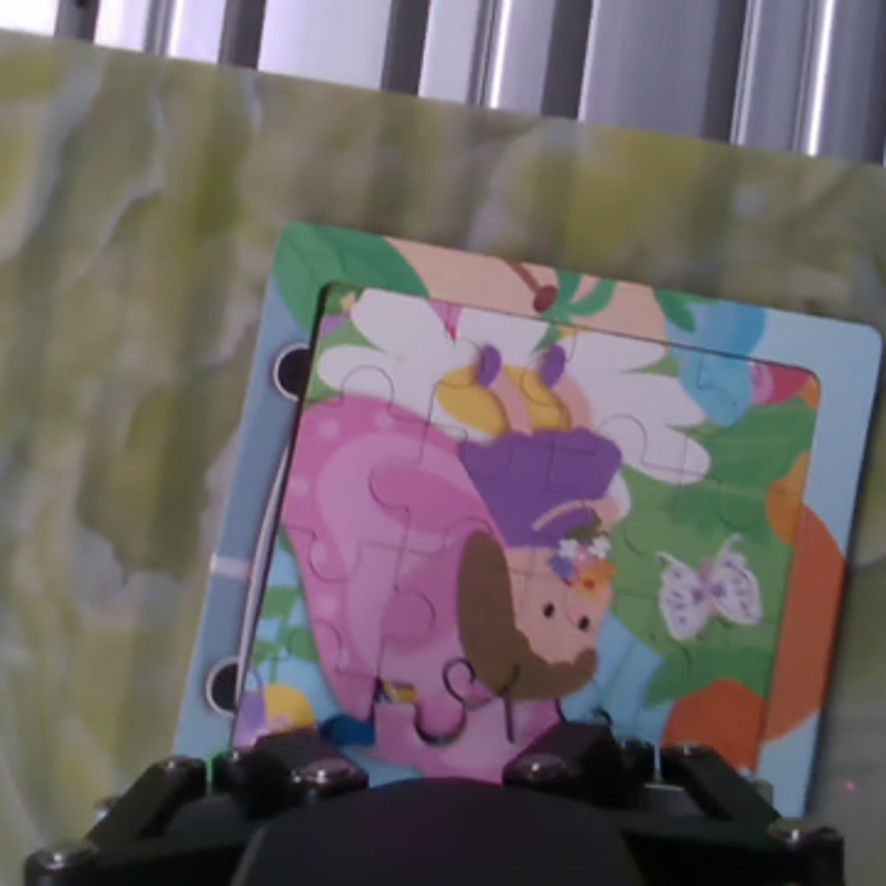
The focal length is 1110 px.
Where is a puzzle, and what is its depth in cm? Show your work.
Position in the image: (542, 554)
Edges: (236, 482), (839, 593)
Size in the image = √((839 - 236)² + (593 - 482)²) = 613 px
Real size ≈ 14.7 cm
Distance = focal length · real size / size in the image = 1110 · 14.7 / 613 = 26.6 cm
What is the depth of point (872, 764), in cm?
27.1
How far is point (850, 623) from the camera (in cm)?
27.3
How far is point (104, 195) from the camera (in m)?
0.272
